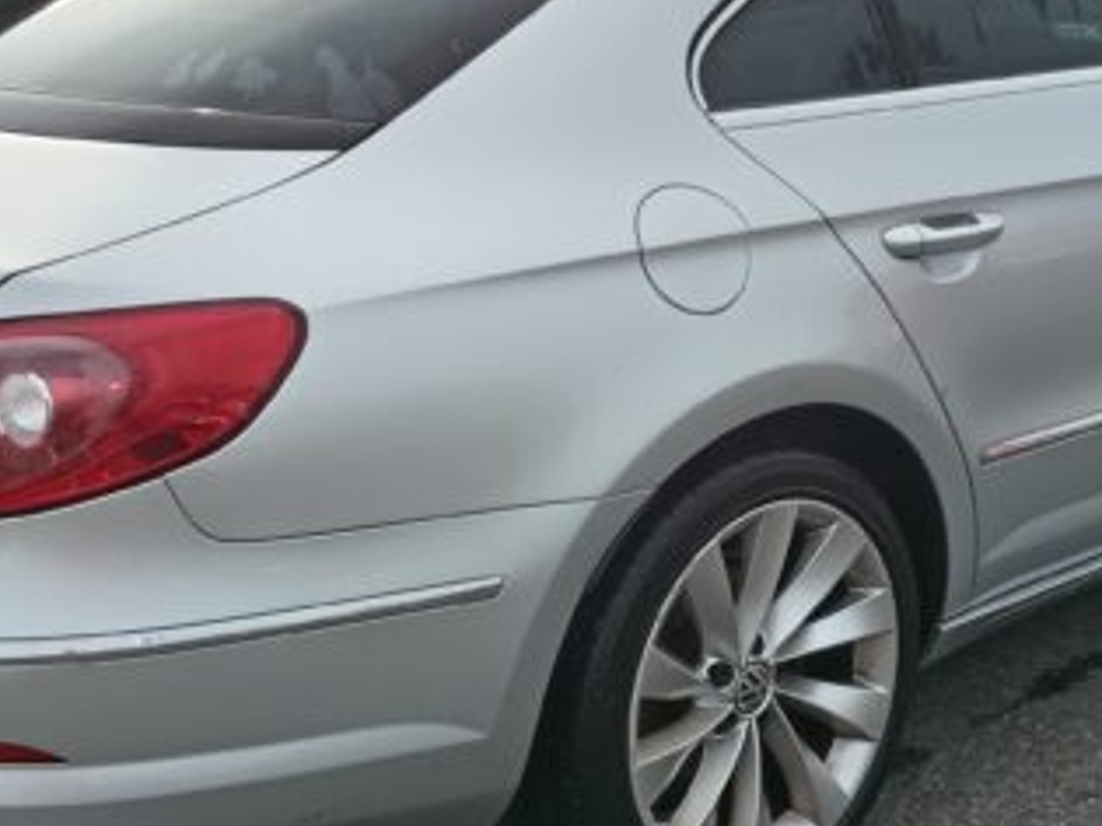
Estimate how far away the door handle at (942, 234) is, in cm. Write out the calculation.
Opposite edges: (882, 246), (1005, 225)
Real span ≈ 15.6 cm
Apparent span = sqrt((1005 - 882)^2 + (246 - 225)^2) = 125 px
Focal length ≈ 2020 px
Depth = focal length * real span / apparent span = 2020 * 15.6 / 125 = 252.1 cm
